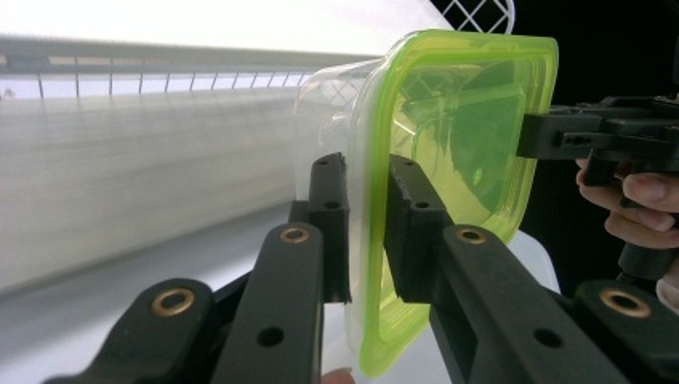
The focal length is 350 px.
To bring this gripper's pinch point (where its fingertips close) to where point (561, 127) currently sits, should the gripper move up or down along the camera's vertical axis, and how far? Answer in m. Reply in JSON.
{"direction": "up", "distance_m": 0.030}

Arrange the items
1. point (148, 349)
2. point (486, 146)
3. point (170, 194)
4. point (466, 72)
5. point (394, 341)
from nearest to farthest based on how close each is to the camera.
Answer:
point (148, 349)
point (394, 341)
point (466, 72)
point (486, 146)
point (170, 194)

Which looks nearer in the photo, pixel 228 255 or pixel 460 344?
pixel 460 344

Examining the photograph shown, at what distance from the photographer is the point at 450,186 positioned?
193 mm

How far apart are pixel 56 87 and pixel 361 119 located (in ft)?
1.083

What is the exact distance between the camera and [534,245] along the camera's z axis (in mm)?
463

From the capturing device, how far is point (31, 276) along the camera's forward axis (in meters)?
0.226

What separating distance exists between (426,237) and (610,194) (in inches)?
8.59

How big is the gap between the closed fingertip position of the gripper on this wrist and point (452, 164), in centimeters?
9.8

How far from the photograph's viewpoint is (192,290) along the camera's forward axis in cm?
6.1

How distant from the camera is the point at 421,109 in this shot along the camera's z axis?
16.7cm

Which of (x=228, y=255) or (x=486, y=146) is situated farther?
(x=228, y=255)

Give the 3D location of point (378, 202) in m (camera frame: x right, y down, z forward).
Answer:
(0.011, 0.003, 0.099)

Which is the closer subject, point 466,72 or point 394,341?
point 394,341

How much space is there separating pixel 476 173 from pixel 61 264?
0.278m

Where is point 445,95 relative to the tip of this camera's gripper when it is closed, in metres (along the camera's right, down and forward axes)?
(0.048, -0.043, 0.064)

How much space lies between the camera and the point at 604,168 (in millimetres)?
219

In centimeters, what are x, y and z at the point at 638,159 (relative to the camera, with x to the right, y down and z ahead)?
(15.0, -1.7, 17.3)

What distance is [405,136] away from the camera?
0.168 m

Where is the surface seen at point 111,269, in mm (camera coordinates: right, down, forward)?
(-174, 59, 263)

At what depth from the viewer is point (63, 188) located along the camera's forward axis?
0.261 m

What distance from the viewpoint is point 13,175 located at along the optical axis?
0.249 m

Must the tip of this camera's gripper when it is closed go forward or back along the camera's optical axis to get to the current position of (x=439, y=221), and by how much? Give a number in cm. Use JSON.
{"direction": "back", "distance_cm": 2.5}

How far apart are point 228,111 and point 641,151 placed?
1.157ft

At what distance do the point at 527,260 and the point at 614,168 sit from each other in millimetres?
250

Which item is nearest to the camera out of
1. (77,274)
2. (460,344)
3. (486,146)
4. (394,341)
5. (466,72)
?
(460,344)

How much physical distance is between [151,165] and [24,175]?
84mm
